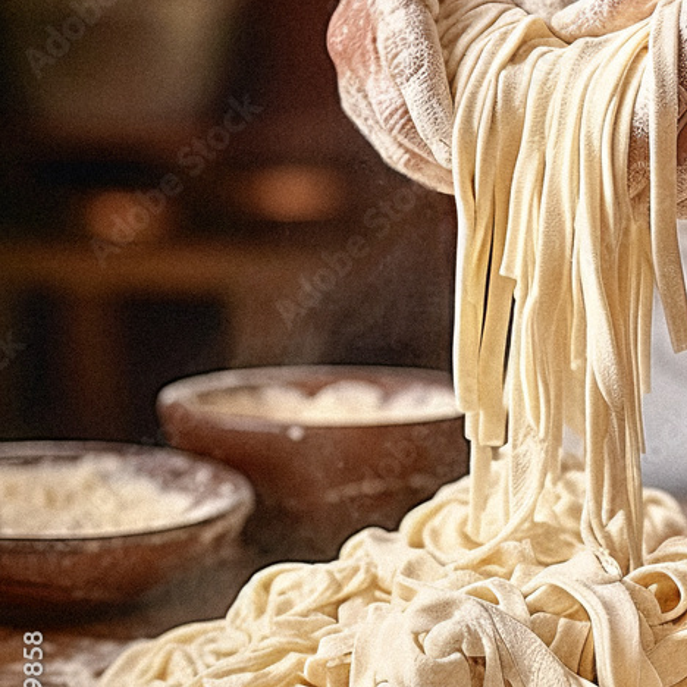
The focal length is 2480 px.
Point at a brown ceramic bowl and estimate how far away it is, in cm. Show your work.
Position in the image: (320, 455)
Edges: (165, 432), (467, 464)
Size in pixels = sqrt((467 - 165)**2 + (464 - 432)**2) = 304 px
Physical size ~ 14.6 cm
Distance = focal length * physical size / size in pixels = 2480 * 14.6 / 304 = 119.1 cm
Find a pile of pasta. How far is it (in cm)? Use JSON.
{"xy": [577, 561], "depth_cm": 98.4}
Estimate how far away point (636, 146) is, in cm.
96.0
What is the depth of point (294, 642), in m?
0.996
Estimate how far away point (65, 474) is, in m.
1.214
